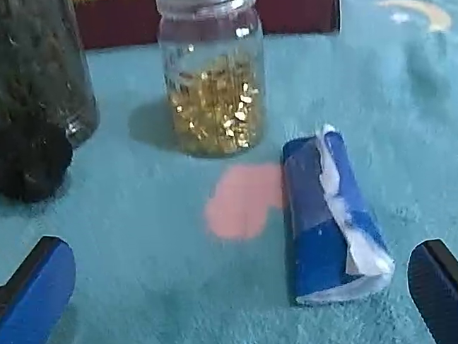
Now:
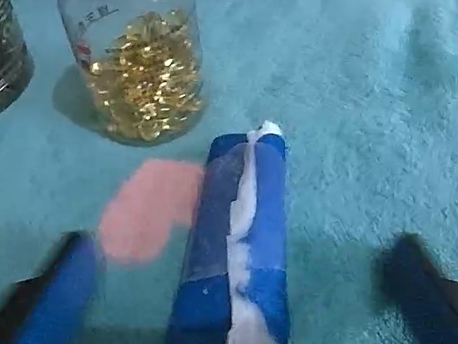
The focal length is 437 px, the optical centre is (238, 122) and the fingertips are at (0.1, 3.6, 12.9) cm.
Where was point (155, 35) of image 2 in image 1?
[237, 65]
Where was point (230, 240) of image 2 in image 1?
[327, 197]
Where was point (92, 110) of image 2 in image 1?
[172, 134]
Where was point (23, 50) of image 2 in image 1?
[92, 95]
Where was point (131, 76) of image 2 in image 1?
[213, 100]
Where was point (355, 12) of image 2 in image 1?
[360, 51]
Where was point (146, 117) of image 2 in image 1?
[228, 132]
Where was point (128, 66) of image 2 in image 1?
[211, 92]
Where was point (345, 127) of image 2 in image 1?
[377, 129]
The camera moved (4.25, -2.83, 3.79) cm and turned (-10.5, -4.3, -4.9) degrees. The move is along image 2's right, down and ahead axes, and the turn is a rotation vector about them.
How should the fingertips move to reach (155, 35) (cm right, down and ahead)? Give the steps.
Same point in image 1: (237, 65)
Lens distortion: small
Without the rotation = (237, 65) rotated by (10.5, 4.3, 4.9) degrees = (279, -18)
Disparity in x = 279 - 155 = 124 px
Pixels from centre = 279 - 238 = 41 px
Depth = (focal length * move right - pixels from centre * move ahead) / disparity = (437 * 4.25 - 41 * 3.79) / 124 = (1857.25 - 155.39) / 124 = 1701.86 / 124 = 13.7 cm
Right of the camera = (x - centre x) * depth / focal length = (155 - 238) * 13.7 / 437 = -2.6 cm
Down from the camera = (y - centre y) * depth / focal length = (35 - 122) * 13.7 / 437 = -2.7 cm
From the fingertips = (right, down, depth) - fingertips = (-2.6, -2.7, 13.7) - (0.1, 3.6, 12.9) = (-2.7, -6.3, 0.8) cm
Is that point where the fingertips would close? no
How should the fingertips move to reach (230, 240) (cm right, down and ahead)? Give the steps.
Same point in image 1: (327, 197)
Lens distortion: small
Without the rotation = (327, 197) rotated by (10.5, 4.3, 4.9) degrees = (357, 126)
Disparity in x = 357 - 230 = 127 px
Pixels from centre = 357 - 238 = 119 px
Depth = (focal length * move right - pixels from centre * move ahead) / disparity = (437 * 4.25 - 119 * 3.79) / 127 = (1857.25 - 451.01) / 127 = 1406.24 / 127 = 11.1 cm
Right of the camera = (x - centre x) * depth / focal length = (230 - 238) * 11.1 / 437 = -0.2 cm
Down from the camera = (y - centre y) * depth / focal length = (240 - 122) * 11.1 / 437 = 3.0 cm
From the fingertips = (right, down, depth) - fingertips = (-0.2, 3.0, 11.1) - (0.1, 3.6, 12.9) = (-0.3, -0.6, -1.8) cm
Is that point where the fingertips would close? maybe
